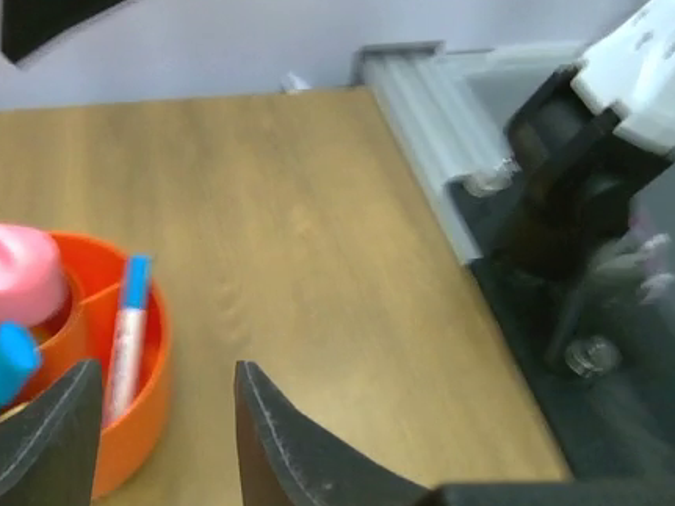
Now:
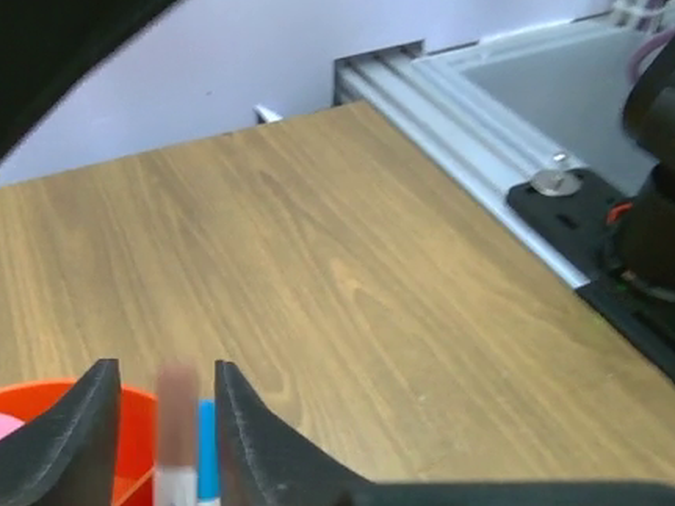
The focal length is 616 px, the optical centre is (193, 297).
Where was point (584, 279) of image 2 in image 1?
[479, 254]
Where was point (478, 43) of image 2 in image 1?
[492, 50]
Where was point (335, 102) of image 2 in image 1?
[355, 82]
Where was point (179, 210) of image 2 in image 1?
[196, 148]
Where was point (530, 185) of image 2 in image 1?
[467, 178]
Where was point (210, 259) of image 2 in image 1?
[207, 188]
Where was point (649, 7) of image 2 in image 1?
hidden
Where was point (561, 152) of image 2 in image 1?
[510, 157]
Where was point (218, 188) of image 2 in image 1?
[230, 137]
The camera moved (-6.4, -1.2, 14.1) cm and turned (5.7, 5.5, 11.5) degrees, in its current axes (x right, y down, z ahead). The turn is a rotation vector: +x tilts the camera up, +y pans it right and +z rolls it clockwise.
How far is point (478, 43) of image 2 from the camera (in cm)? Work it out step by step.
In image 1: (492, 50)
Lens distortion: small
Corrected for the turn = (492, 50) rotated by (-5.7, -5.5, -11.5) degrees = (368, 81)
Shift in x = 368 − 478 = -110 px
Pixels from centre = 368 − 193 = 175 px
Depth = (focal length × move right − pixels from centre × move ahead) ÷ shift = (616 × (-6.4) − 175 × 14.1) ÷ (-110) = (-3942.4 − 2467.5) ÷ (-110) = -6409.9 ÷ (-110) = 58.3 cm
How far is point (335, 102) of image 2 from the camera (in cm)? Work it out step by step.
In image 1: (355, 82)
Lens distortion: small
Corrected for the turn = (355, 82) rotated by (-5.7, -5.5, -11.5) degrees = (252, 131)
Shift in x = 252 − 335 = -83 px
Pixels from centre = 252 − 193 = 59 px
Depth = (focal length × move right − pixels from centre × move ahead) ÷ shift = (616 × (-6.4) − 59 × 14.1) ÷ (-83) = (-3942.4 − 831.9) ÷ (-83) = -4774.3 ÷ (-83) = 57.5 cm
